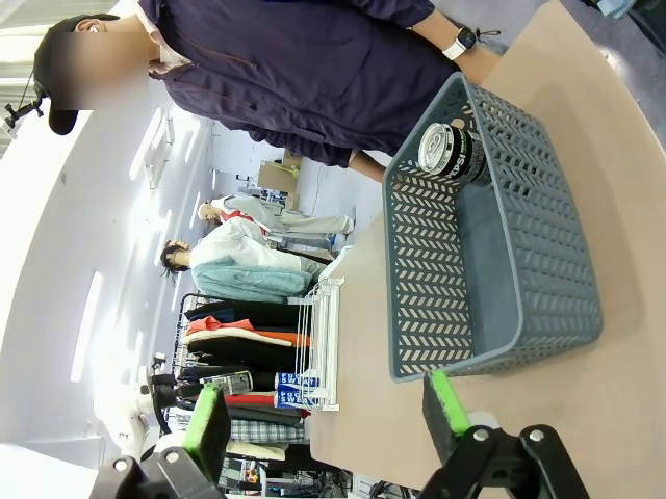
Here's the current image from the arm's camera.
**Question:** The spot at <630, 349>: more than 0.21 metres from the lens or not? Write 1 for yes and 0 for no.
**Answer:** 1

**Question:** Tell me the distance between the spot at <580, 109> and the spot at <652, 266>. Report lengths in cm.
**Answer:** 24.1 centimetres

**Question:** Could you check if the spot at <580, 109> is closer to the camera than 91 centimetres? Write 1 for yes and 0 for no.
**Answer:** 1

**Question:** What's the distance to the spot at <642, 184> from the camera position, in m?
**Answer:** 0.282 metres

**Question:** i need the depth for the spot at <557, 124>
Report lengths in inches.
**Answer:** 17.5 inches

